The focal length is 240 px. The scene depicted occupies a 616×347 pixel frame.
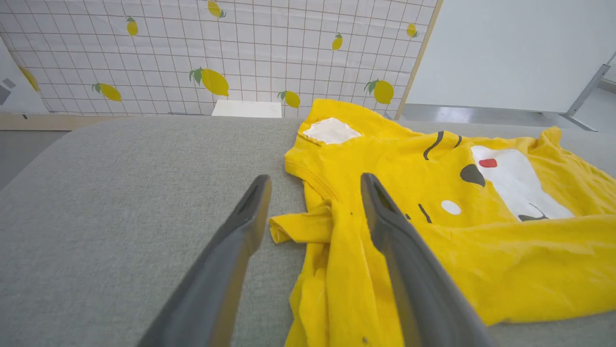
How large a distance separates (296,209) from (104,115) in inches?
37.32

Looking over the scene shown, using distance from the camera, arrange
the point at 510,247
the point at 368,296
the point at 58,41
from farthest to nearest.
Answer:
the point at 58,41
the point at 510,247
the point at 368,296

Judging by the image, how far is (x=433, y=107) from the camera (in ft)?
3.922

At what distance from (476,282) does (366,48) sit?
76.7cm

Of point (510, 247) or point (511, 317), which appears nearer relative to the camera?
point (511, 317)

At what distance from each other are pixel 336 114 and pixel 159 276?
0.265 meters

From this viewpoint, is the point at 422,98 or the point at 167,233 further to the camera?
the point at 422,98

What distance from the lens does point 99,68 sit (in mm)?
713

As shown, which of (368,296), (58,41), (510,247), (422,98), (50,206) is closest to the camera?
(368,296)

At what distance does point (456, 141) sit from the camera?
0.995 feet

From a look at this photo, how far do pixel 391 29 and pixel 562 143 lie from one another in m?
0.555

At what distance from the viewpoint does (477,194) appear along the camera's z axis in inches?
9.42

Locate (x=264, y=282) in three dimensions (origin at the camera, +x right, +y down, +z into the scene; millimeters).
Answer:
(-30, 85, 171)

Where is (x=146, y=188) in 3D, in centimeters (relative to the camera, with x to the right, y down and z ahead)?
(-16.0, 2.3, 23.2)

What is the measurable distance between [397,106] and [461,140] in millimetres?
663

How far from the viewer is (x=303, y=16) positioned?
690mm

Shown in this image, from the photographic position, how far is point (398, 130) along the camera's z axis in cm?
31.3

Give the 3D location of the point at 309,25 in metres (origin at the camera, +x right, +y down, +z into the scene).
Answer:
(0.009, -0.421, 0.707)

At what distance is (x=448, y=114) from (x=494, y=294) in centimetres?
122.4

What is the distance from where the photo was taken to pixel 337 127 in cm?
30.8

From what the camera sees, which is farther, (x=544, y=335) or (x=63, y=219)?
(x=63, y=219)

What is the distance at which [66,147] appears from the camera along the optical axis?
0.281 meters

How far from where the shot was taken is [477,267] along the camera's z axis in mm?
171
